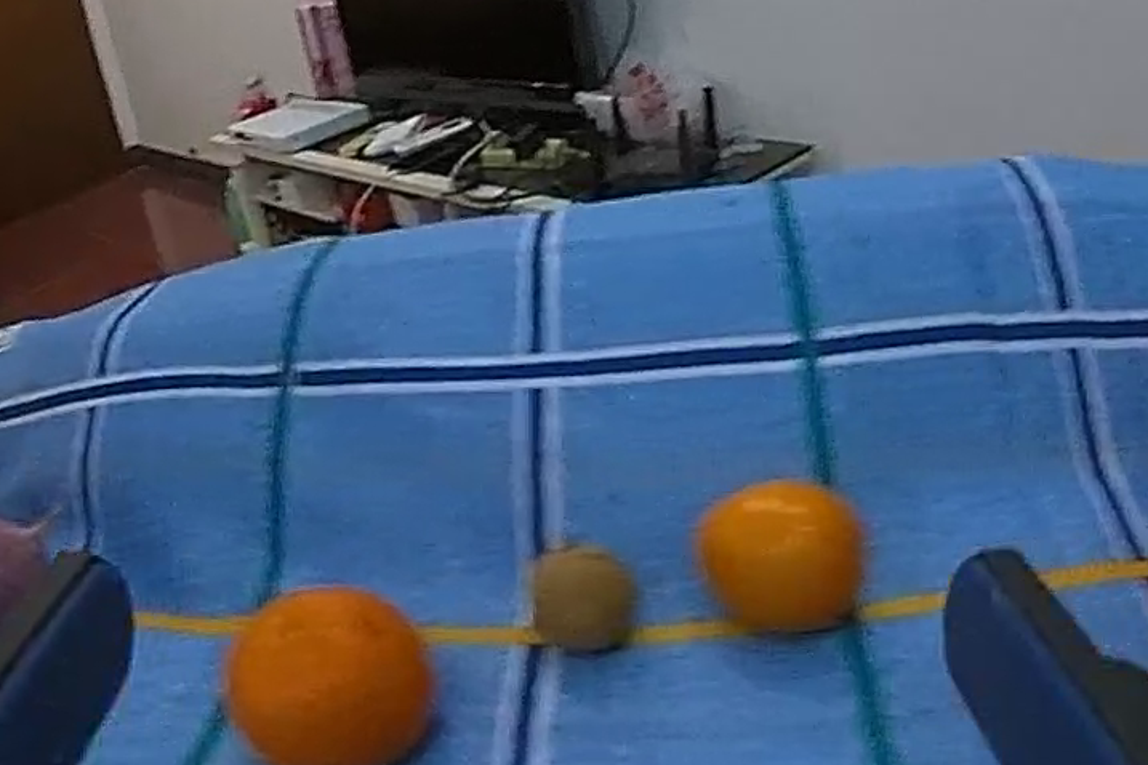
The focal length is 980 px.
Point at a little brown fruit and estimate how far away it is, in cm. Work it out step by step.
Pixel: (582, 596)
Edge pixels: (530, 604), (640, 596)
Span in pixels = √((640 − 530)² + (604 − 596)²) = 110 px
True span ≈ 2.7 cm
Distance = focal length × true span / span in pixels = 980 × 2.7 / 110 = 24.1 cm
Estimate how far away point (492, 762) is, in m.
0.199
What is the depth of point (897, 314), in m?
0.268
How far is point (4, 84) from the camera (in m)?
3.813
